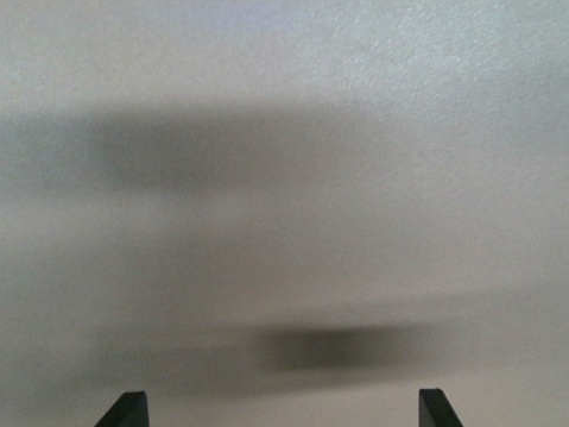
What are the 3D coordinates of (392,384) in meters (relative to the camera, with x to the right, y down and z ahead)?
(0.046, 0.073, 0.191)

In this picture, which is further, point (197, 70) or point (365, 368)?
point (365, 368)

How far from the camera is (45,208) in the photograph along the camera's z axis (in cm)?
17.8

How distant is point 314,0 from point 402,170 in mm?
66

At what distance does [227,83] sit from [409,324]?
11.6 centimetres

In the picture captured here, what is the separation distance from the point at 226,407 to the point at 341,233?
0.296 ft

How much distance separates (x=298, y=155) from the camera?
168mm

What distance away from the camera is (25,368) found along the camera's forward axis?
0.196 m

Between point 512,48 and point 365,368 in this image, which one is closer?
point 512,48

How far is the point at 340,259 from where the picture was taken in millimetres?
178

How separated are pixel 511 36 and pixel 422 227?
74mm

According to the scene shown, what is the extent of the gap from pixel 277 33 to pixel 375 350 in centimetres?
12.8

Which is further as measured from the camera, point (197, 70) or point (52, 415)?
point (52, 415)

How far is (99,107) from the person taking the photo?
0.167 metres

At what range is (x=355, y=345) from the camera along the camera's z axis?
18.7 cm

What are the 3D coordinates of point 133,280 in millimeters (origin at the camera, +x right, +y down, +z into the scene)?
(-59, 26, 184)

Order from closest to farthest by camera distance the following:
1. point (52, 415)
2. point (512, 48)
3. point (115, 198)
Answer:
1. point (512, 48)
2. point (115, 198)
3. point (52, 415)

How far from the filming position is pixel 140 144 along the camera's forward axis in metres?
0.170

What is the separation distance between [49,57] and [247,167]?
7.6cm

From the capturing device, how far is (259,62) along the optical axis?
160 millimetres

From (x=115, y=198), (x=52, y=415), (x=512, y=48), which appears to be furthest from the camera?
(x=52, y=415)

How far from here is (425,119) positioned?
0.163 metres

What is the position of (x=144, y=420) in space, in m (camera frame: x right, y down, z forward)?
(-0.045, 0.066, 0.147)
